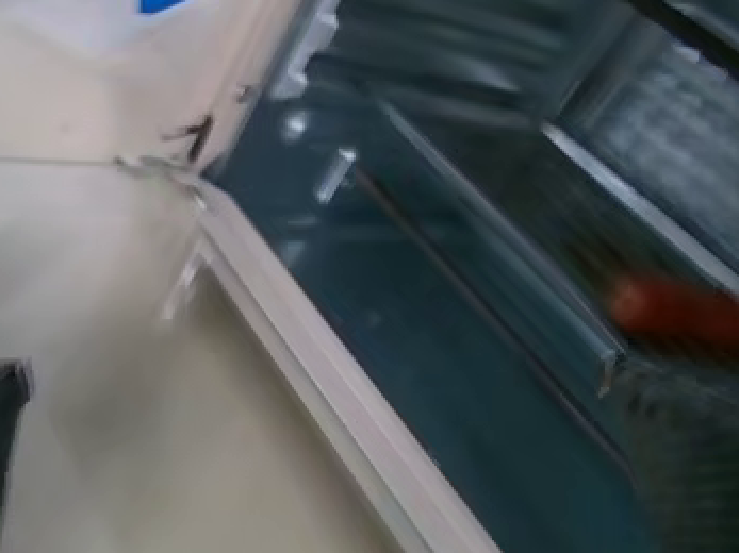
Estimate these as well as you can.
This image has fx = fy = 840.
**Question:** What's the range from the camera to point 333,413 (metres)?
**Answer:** 0.260

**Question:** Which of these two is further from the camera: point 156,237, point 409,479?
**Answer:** point 156,237

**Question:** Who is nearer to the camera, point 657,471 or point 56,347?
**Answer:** point 657,471

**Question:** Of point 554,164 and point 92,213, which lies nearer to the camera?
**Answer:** point 92,213

